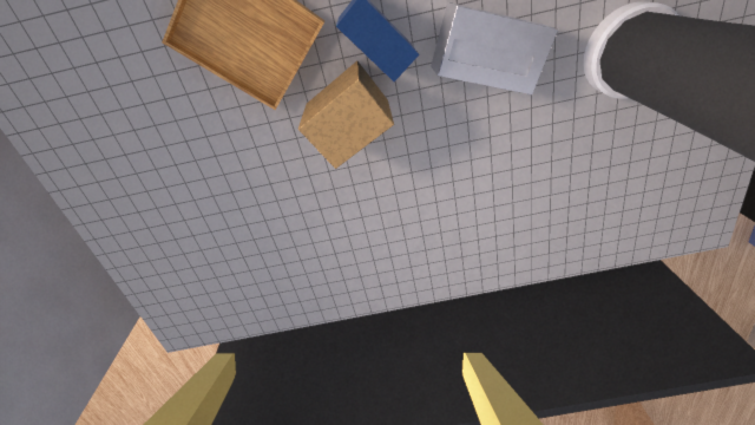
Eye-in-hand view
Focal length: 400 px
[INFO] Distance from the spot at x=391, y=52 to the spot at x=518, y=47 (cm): 12.2
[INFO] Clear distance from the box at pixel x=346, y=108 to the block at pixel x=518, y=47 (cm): 5.5
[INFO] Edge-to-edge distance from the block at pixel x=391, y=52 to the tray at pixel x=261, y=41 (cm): 1.3
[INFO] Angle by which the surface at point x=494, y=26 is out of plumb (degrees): 90
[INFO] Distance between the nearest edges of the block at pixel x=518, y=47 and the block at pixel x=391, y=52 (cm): 2.7
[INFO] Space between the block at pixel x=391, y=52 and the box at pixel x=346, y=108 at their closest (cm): 1.7
